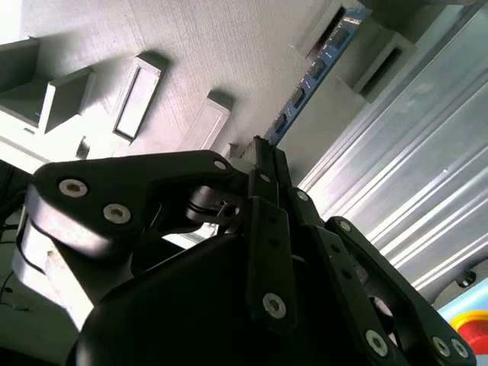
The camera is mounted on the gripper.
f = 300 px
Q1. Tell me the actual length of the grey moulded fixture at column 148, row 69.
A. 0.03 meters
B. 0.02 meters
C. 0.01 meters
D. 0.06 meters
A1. D

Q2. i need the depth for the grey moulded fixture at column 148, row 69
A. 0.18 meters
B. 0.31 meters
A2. A

